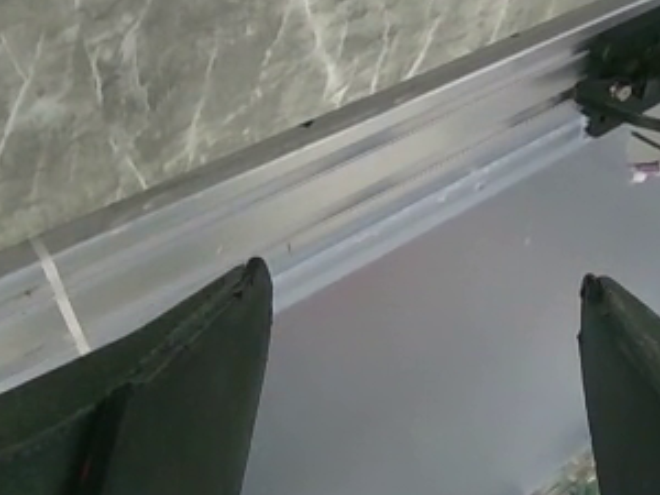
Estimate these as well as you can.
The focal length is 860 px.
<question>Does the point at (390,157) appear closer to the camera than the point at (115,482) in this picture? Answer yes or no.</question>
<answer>No</answer>
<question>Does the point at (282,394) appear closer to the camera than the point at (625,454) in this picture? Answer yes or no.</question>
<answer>No</answer>
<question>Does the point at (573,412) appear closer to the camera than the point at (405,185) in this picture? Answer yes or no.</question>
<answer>No</answer>
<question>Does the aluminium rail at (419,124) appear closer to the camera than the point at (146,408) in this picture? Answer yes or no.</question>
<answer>No</answer>
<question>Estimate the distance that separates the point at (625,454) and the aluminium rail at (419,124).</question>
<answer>12.6 inches</answer>
